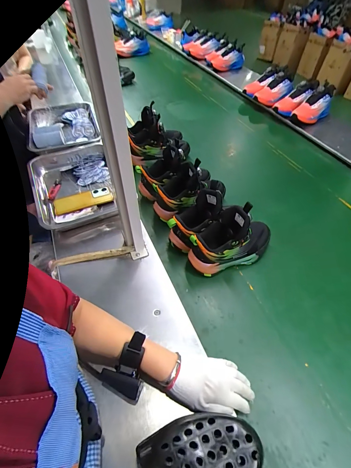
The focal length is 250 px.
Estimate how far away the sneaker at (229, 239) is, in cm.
59.9
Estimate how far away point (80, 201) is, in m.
0.73
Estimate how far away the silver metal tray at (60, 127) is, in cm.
98.1
